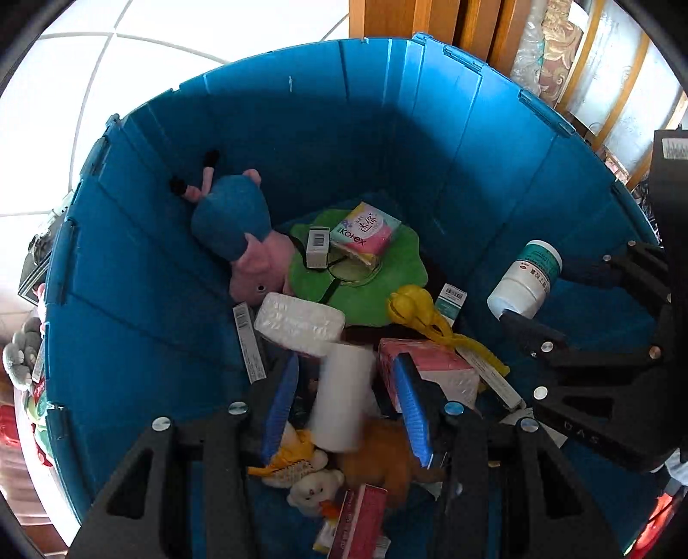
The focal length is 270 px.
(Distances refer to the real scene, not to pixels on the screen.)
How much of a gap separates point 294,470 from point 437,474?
14.0cm

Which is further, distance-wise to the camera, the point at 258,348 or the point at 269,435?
the point at 258,348

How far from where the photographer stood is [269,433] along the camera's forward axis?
7.1 cm

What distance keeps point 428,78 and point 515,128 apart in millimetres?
134

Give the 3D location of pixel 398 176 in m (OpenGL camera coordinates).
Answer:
(0.090, 0.181, -0.393)

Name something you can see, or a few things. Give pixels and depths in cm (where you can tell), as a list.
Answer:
- big blue plastic bin [301,129]: 29.4 cm
- pale tiled floor [108,65]
- white cylindrical roll [342,398]: 21.0 cm

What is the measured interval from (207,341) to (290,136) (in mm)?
265

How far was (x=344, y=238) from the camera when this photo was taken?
34.5 centimetres

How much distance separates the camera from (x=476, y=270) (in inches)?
12.11

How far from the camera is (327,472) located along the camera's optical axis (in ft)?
0.652

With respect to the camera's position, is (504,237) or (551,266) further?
(504,237)

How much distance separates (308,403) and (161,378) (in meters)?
0.157

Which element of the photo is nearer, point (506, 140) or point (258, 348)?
point (506, 140)

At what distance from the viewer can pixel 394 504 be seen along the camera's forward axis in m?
0.186

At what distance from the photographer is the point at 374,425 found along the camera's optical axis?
0.759 feet

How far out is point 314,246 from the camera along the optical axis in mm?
348

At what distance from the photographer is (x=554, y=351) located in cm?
9.3

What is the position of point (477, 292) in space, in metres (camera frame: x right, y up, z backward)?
(0.178, -0.004, -0.319)
